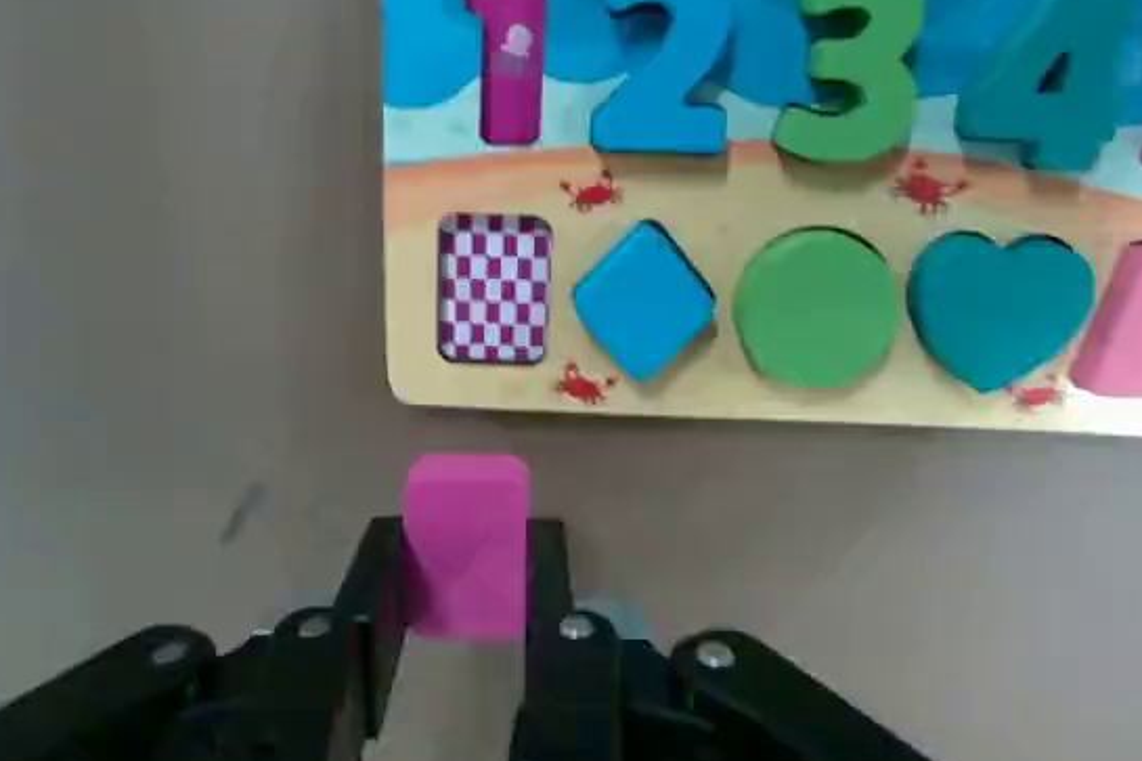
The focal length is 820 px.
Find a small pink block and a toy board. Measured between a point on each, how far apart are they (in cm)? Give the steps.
Small pink block: pixel (464, 502), depth: about 14.6 cm
Toy board: pixel (782, 97), depth: about 15.8 cm
Offset in the image plane: about 9.7 cm
Depth offset = 15.8 - 14.6 = 1.2 cm
Distance = sqrt(offset in the image plane^2 + depth offset^2) = sqrt(9.7^2 + 1.2^2) = 9.8 cm
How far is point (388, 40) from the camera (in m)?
0.159
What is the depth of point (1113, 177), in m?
0.160
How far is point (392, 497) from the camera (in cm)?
19.6
